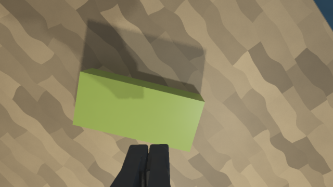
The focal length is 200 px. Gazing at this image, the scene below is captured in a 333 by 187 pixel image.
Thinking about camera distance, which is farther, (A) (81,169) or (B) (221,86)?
(A) (81,169)

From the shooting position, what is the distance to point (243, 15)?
0.189m

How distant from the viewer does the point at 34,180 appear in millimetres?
237

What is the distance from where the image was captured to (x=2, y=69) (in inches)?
8.11

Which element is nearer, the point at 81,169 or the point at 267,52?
the point at 267,52

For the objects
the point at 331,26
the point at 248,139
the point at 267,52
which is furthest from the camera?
the point at 331,26

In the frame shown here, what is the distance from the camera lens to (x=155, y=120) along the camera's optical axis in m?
0.186

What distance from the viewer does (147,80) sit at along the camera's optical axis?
0.206 m

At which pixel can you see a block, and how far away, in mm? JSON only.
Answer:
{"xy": [137, 109], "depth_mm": 184}

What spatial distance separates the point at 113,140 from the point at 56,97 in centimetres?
7.7

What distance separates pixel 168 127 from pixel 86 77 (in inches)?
3.43

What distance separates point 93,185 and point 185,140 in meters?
0.133

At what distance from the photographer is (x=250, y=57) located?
198mm

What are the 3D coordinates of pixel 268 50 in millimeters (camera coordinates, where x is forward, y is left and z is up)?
(196, -100, 43)

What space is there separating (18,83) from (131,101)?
129mm

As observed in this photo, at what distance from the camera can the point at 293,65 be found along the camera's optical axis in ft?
0.652

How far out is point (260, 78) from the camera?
20.3 cm

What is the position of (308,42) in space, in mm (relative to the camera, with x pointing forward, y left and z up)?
(193, -138, 50)
